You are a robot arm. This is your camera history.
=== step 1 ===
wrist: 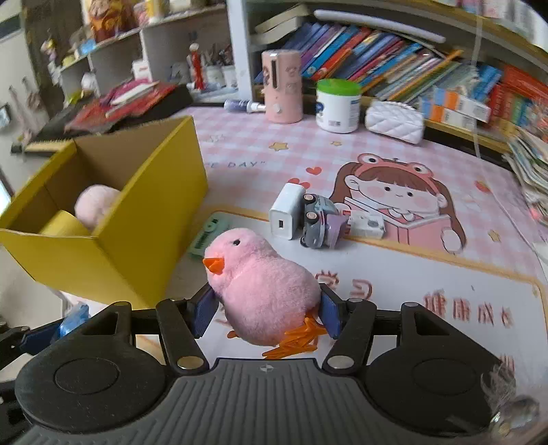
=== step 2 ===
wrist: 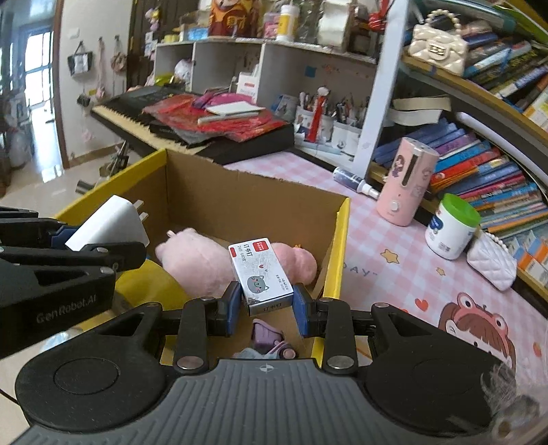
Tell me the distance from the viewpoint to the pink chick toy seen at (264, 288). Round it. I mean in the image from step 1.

Roughly 0.12 m.

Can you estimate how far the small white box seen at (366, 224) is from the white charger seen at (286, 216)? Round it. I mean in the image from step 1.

I'd say 0.10 m.

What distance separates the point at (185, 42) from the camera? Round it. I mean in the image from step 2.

I'd say 0.90 m.

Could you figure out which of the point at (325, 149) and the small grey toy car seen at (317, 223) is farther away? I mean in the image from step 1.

The point at (325, 149).

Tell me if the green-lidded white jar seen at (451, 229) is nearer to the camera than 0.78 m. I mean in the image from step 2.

yes

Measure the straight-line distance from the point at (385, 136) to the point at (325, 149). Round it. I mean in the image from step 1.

It comes to 0.17 m.

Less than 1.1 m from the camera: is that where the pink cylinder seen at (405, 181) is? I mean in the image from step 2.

yes

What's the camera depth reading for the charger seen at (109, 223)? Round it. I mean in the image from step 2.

0.14 m.

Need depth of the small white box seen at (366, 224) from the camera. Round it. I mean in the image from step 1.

Approximately 0.29 m.

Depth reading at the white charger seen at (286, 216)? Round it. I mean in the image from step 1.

It's about 0.28 m away.

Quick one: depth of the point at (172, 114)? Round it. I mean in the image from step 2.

The point at (172, 114) sits about 0.65 m away.

